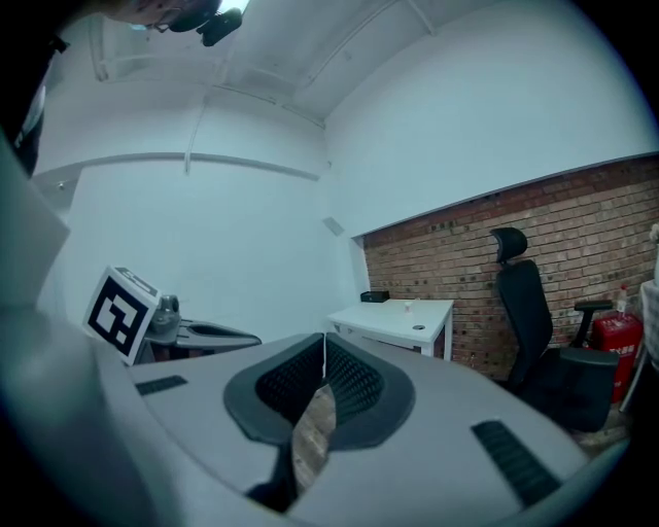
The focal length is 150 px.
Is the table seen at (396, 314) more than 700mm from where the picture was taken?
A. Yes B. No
A
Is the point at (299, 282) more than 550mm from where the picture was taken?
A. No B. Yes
B
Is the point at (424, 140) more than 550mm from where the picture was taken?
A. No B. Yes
B
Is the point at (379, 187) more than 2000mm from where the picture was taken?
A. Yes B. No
B
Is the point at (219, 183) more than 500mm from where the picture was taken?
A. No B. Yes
B
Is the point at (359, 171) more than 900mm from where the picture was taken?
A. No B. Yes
B
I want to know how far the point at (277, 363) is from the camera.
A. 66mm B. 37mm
A
